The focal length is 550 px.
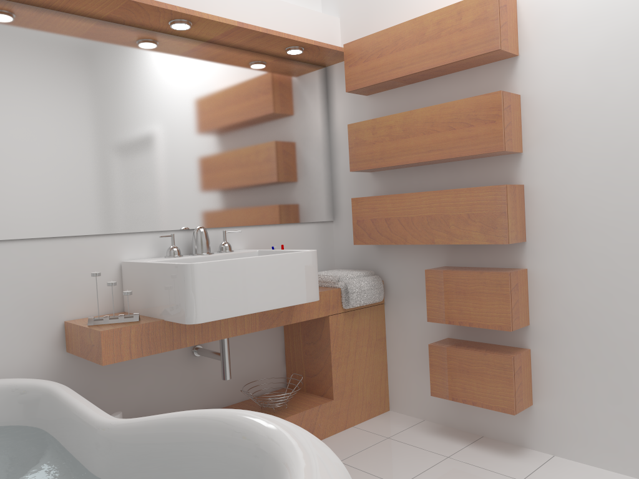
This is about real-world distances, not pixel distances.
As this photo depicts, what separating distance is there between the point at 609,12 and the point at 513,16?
1.23 feet

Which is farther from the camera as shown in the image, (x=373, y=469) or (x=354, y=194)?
(x=354, y=194)

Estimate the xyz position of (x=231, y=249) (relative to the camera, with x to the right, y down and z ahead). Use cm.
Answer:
(-41, 5, 262)

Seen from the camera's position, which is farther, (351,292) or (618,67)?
(351,292)

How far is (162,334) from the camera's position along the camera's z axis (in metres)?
2.08

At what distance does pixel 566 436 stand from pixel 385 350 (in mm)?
977

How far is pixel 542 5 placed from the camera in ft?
7.43

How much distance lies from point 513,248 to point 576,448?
33.9 inches

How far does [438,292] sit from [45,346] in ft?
5.44

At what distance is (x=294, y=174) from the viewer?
9.87 ft

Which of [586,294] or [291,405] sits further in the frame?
[291,405]

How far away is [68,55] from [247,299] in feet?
3.94

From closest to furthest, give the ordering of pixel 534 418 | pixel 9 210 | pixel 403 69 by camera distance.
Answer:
pixel 9 210
pixel 534 418
pixel 403 69

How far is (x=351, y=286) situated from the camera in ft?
9.02

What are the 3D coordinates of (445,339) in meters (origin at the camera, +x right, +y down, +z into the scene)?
(0.61, 0.48, 2.66)

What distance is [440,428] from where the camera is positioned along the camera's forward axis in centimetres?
272

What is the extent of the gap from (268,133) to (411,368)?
56.3 inches

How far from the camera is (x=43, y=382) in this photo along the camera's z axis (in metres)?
1.82

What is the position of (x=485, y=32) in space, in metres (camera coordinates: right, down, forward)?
(0.68, -0.85, 2.27)

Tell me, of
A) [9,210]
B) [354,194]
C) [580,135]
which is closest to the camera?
[9,210]

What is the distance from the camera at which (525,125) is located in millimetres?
2347

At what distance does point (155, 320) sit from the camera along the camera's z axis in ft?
6.81

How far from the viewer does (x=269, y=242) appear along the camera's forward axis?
2.89 metres
